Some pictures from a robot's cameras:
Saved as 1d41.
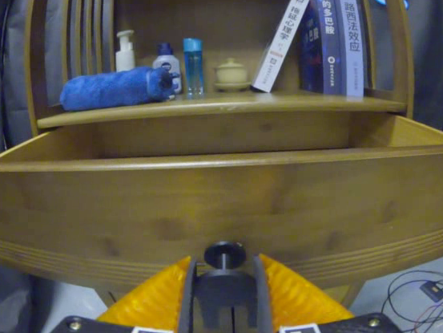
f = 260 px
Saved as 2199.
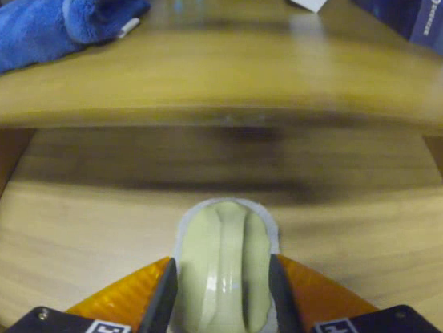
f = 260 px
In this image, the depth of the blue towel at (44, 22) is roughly 11.8 centimeters.
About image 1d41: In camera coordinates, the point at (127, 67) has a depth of 52.2 centimeters.
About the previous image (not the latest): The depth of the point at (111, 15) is 50.8 centimeters.
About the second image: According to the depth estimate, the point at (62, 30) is 12.6 centimeters from the camera.
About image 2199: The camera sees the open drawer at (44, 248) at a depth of 18.3 centimeters.
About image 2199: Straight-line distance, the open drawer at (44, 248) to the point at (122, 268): 8.0 centimeters.
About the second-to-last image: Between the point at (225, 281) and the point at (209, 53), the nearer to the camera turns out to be the point at (225, 281).
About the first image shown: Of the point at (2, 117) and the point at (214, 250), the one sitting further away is the point at (2, 117).
